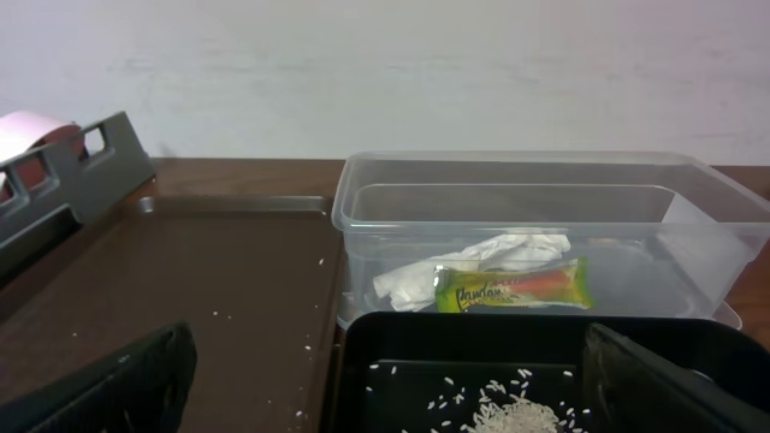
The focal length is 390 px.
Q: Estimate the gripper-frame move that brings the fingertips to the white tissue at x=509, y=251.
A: 9.2 centimeters to the right, 7.1 centimeters down and 17.5 centimeters forward
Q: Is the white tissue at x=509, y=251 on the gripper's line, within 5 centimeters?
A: no
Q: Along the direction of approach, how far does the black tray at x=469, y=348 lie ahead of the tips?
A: ~14.8 centimeters
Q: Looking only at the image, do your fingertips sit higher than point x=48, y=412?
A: yes
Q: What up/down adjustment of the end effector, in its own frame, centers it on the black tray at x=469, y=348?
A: 13.6 centimeters down
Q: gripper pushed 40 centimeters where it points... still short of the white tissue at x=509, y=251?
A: no
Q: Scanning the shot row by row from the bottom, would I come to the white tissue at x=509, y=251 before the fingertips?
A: no
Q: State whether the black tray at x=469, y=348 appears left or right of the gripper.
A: right
